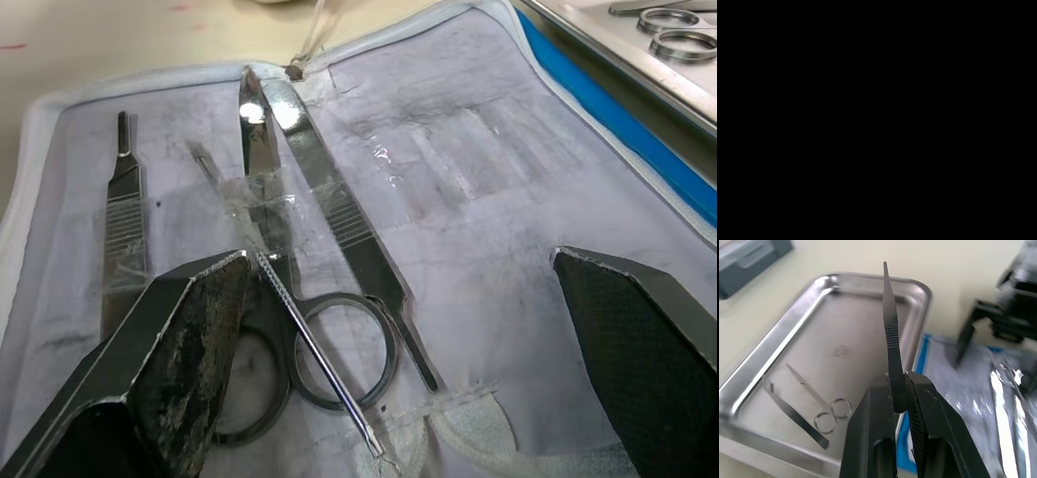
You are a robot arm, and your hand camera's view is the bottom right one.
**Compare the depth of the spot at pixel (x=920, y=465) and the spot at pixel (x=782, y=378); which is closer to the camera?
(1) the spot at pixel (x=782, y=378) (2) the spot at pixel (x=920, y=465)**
(2) the spot at pixel (x=920, y=465)

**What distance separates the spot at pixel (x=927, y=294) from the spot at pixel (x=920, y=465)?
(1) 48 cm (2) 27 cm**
(2) 27 cm

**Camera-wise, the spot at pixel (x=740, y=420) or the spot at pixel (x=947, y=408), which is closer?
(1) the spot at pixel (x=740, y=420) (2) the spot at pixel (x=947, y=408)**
(2) the spot at pixel (x=947, y=408)

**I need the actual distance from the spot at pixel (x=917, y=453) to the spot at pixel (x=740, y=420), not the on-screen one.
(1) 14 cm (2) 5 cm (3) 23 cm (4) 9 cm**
(3) 23 cm

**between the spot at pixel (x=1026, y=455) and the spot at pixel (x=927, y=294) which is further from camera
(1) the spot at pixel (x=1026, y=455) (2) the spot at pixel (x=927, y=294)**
(2) the spot at pixel (x=927, y=294)

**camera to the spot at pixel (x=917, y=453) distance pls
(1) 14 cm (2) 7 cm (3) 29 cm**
(2) 7 cm

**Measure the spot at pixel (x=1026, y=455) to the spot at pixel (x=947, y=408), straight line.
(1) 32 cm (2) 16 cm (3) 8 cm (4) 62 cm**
(2) 16 cm

